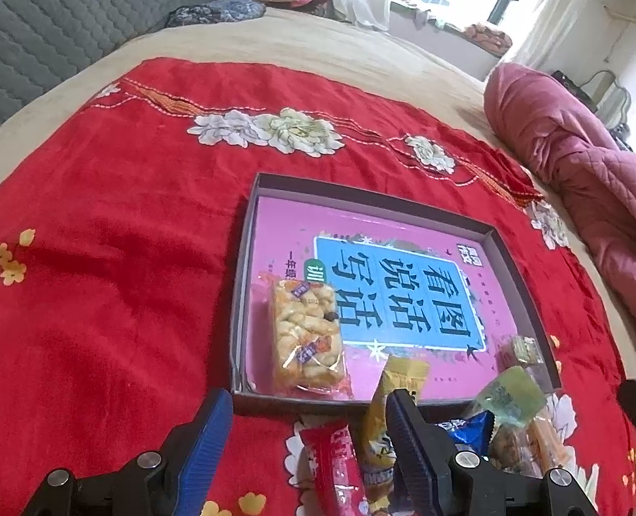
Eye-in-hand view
Q: Need depth of pixel (476, 104) from the camera. Answer in centimetres.
A: 97.0
Q: What depth would a depth sensor at the camera report for pixel (518, 408), in centimetres?
A: 21.3
Q: Tell me the distance between pixel (151, 280) and pixel (74, 274). Answer in centimetres.
A: 7.4
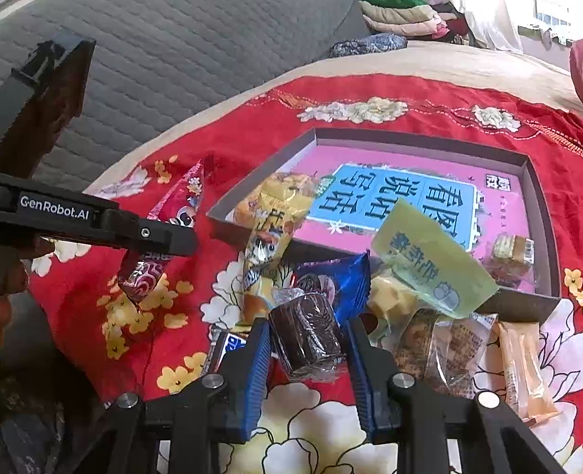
Q: Need depth of pixel (130, 56) from the camera. Answer in centimetres.
A: 55.4
Q: What depth would a depth sensor at the camera report for pixel (88, 82), in centimetres?
A: 49.1
Q: Tell me the distance between pixel (130, 56) and pixel (126, 258). Answer in centimetres.
A: 70.8
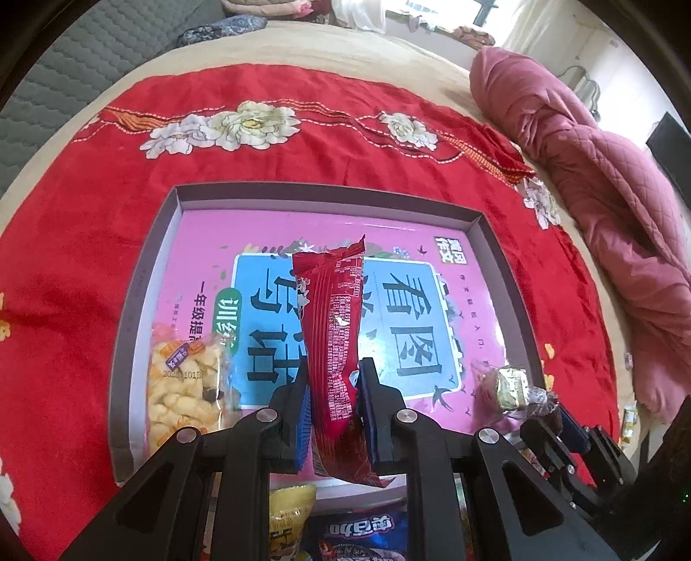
Q: Need depth of pixel (270, 242) from the camera. Answer in centimetres.
A: 20.8
Q: What depth would a depth sensor at the camera report for pixel (286, 186), in centimetres?
A: 20.6
Q: Tell me the distance between pixel (175, 105) and pixel (518, 115). Answer in centimetres.
A: 71.6
